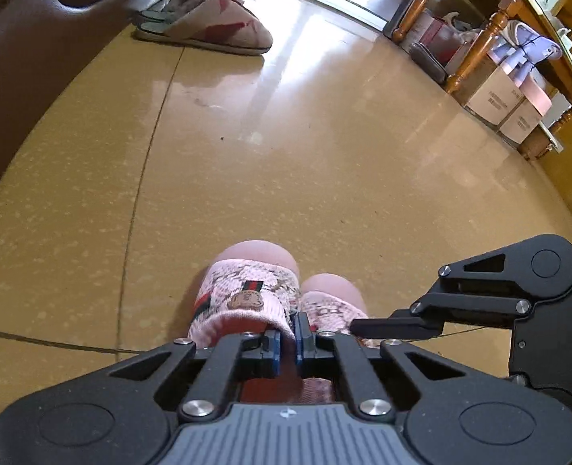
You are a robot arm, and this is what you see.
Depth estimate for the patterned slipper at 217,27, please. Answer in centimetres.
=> 40.2
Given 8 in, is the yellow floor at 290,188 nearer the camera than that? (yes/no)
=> no
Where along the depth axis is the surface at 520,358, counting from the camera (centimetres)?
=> 8.9
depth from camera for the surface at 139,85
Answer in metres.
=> 0.307
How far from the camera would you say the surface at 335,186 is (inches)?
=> 13.0
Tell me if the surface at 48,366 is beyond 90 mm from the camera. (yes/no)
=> yes
